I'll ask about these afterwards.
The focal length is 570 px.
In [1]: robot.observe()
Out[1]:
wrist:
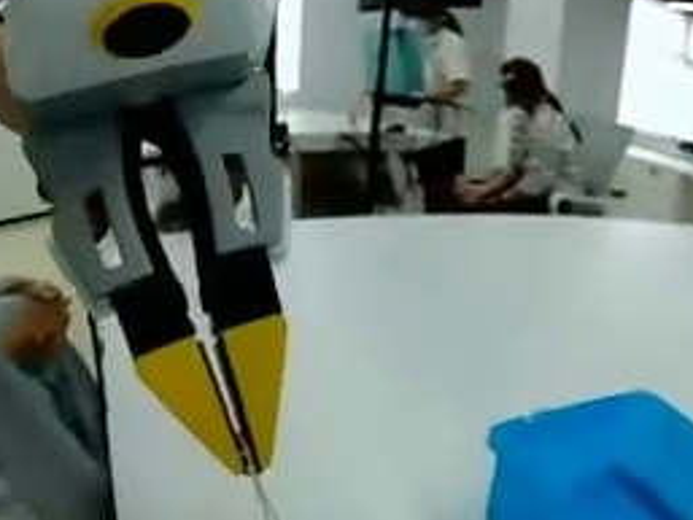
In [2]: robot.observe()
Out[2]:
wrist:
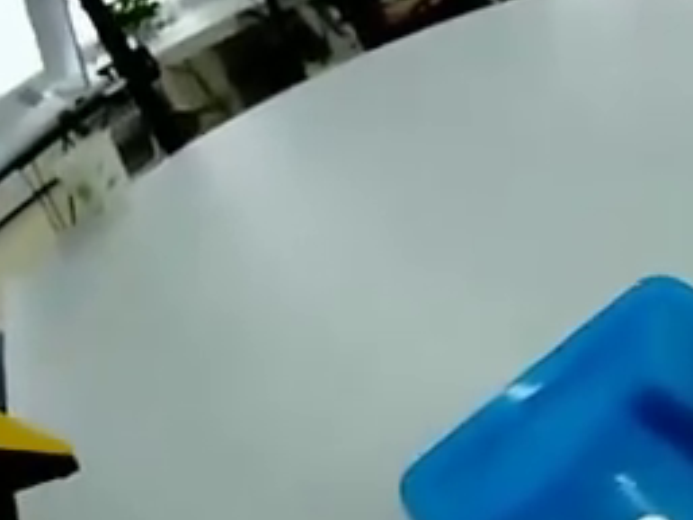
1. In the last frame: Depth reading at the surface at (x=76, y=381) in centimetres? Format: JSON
{"estimate_cm": 34.5}
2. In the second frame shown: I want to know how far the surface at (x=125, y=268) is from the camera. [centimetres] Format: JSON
{"estimate_cm": 45.0}
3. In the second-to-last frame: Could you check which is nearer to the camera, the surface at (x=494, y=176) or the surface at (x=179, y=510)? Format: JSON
{"estimate": "surface at (x=179, y=510)"}
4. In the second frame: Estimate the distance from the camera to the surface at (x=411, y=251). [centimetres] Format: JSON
{"estimate_cm": 32.5}
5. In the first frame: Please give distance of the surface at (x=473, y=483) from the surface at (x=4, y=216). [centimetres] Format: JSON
{"estimate_cm": 435.1}
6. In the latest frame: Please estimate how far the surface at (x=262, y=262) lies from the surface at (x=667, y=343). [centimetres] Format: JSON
{"estimate_cm": 25.6}
